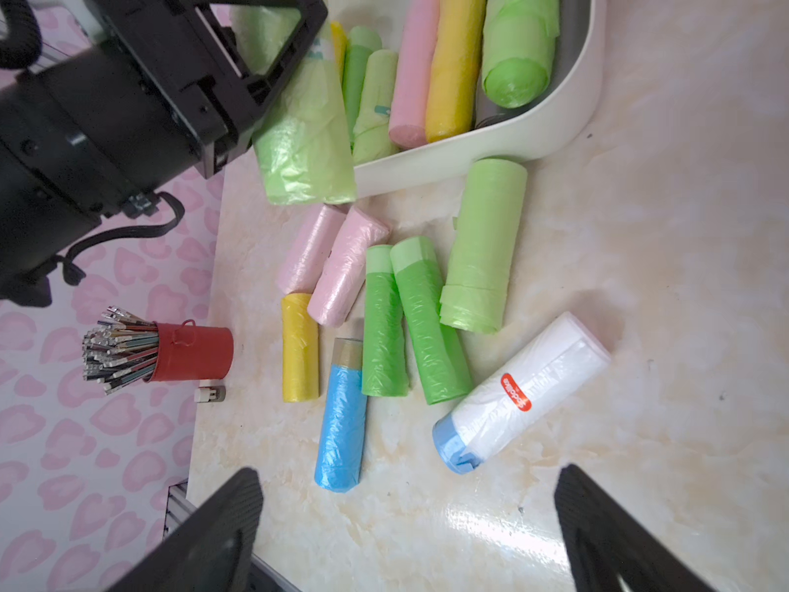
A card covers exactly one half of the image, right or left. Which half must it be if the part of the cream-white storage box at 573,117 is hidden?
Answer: right
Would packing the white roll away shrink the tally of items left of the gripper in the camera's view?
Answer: no
